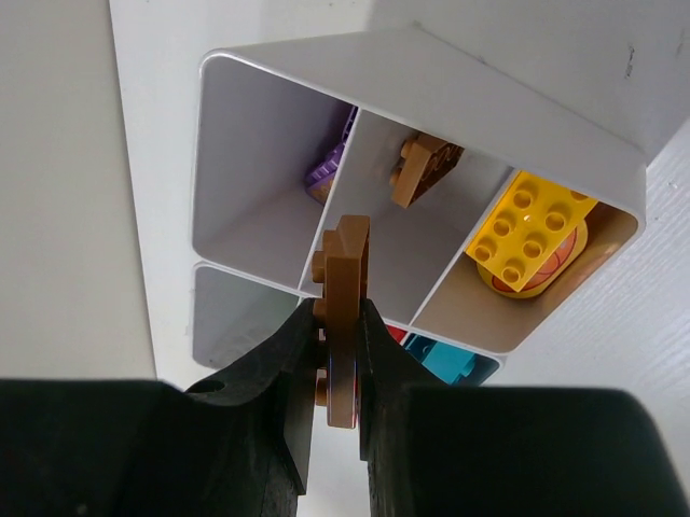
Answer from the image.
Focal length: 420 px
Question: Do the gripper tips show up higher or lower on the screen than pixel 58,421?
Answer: Higher

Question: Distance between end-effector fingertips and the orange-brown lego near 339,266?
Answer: Approx. 35 millimeters

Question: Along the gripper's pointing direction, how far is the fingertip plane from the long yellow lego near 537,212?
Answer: Approx. 49 millimeters

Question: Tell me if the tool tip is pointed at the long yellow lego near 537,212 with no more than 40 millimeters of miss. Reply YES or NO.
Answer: NO

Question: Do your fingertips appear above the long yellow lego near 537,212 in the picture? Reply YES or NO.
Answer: NO

